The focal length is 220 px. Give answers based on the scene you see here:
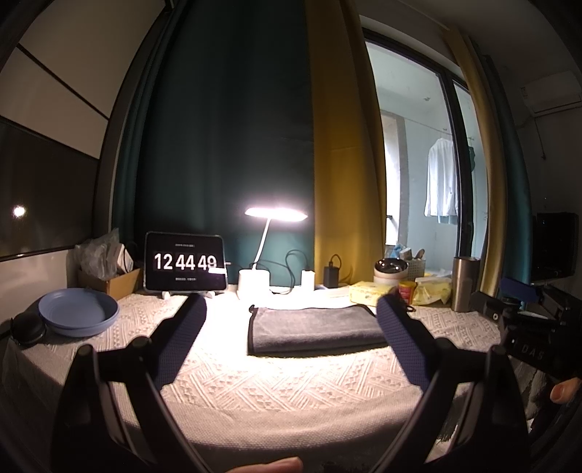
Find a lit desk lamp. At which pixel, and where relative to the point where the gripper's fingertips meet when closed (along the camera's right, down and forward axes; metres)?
(253, 283), offset (-0.104, 0.107, 0.509)

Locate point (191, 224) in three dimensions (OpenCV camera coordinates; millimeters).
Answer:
(-312, -36, 663)

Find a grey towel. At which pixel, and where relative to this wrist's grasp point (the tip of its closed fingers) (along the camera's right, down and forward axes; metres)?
(313, 329), offset (0.048, 0.157, 0.296)

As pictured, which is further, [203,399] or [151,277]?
[151,277]

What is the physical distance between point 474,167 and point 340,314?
2.388 meters

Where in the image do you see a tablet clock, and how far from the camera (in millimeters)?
(185, 261), 598 millimeters

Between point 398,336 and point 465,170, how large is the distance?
4.667 ft

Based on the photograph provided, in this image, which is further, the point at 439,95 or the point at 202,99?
the point at 439,95

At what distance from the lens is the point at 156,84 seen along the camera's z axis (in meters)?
0.559

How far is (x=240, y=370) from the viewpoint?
285 millimetres

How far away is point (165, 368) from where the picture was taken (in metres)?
0.063

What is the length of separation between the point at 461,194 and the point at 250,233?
46.97 inches

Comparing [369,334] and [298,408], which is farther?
[369,334]

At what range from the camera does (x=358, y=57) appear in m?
0.643

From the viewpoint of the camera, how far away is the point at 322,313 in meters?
0.514

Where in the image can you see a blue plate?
(78, 314)

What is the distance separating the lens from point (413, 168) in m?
2.277

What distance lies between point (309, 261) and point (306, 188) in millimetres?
241

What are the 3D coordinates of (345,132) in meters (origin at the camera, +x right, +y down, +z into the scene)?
(0.194, -0.357, 0.695)

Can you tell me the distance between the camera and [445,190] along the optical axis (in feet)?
5.451

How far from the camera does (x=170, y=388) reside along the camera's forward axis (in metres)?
0.207

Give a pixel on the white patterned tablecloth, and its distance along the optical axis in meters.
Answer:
(291, 385), 0.257 meters
